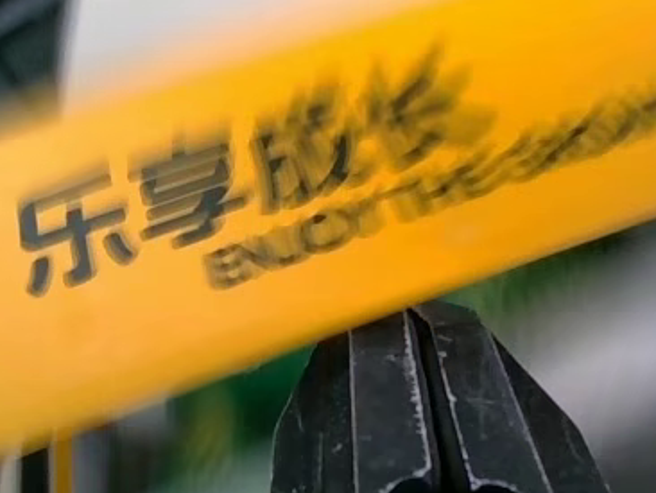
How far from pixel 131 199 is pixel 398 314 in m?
0.030

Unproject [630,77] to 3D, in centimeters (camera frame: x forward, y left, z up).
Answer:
(7.7, -3.3, 1.8)

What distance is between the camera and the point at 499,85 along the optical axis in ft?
0.242

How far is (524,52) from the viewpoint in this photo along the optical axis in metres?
0.075

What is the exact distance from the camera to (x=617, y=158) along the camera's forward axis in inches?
3.04

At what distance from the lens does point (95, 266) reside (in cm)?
7.0

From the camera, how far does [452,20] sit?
74 millimetres

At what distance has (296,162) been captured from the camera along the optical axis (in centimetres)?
7.1

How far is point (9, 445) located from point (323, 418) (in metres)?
0.034

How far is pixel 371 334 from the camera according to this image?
7.4cm

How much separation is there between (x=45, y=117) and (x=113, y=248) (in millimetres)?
15

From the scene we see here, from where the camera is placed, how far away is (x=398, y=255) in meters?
0.073

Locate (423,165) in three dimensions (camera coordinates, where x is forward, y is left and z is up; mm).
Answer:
(73, -10, 8)

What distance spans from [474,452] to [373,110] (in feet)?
0.114

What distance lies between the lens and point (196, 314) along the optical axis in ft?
0.233

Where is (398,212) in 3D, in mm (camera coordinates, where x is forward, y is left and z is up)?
(72, -7, 3)
